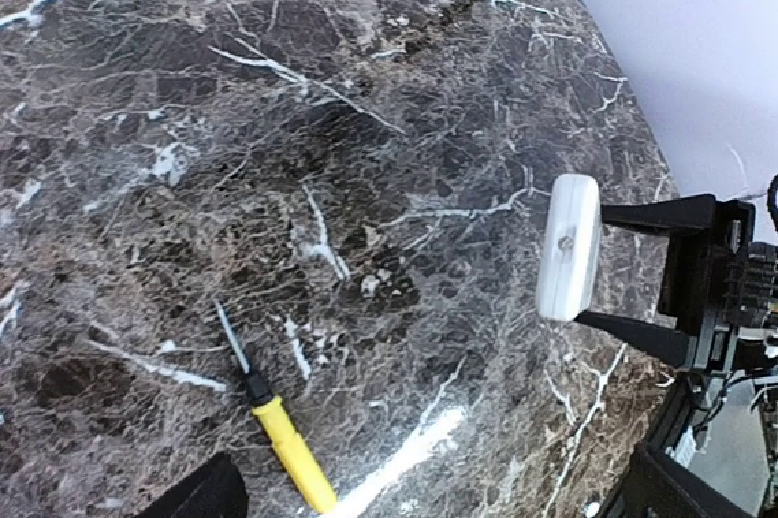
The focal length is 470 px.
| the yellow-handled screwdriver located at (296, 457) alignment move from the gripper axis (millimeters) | left by 79, down by 133 |
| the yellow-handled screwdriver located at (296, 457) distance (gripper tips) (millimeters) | 190 |
